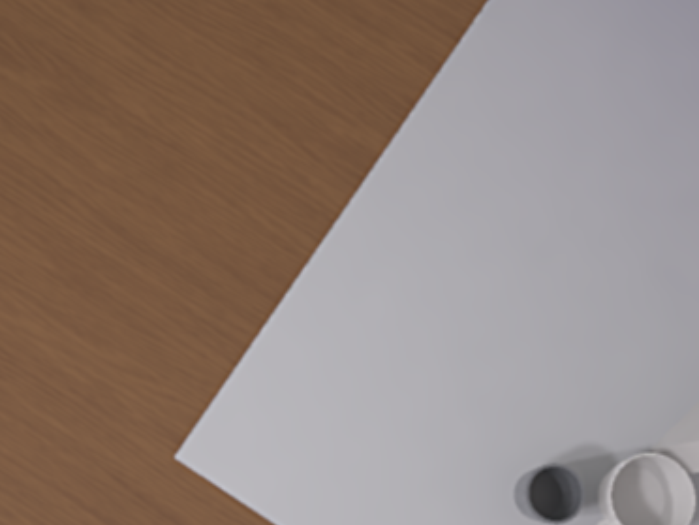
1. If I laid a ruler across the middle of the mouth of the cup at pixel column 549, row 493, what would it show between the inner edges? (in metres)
0.048
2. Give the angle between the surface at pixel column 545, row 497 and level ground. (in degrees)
0
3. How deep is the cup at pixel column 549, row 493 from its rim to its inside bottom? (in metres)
0.064
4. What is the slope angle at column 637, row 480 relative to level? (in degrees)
1
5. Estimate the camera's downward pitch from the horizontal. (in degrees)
76
